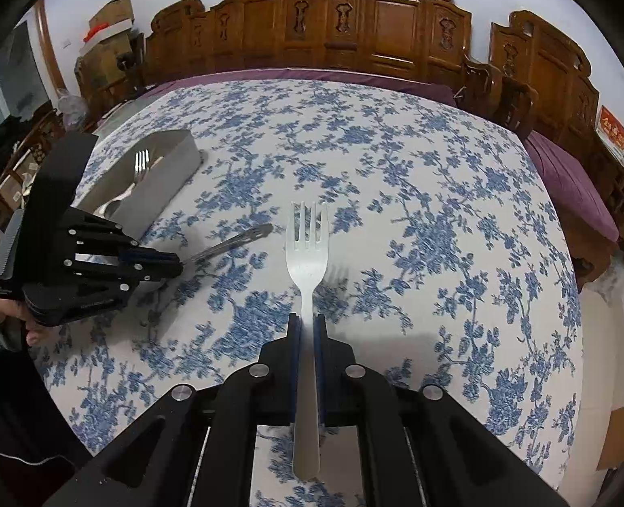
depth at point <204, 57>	108.8 cm.
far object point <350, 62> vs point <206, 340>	Point <350, 62>.
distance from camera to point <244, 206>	26.8 cm.
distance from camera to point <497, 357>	16.0 cm.
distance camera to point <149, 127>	46.3 cm.
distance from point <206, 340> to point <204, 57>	168.7 cm.
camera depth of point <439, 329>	18.1 cm.
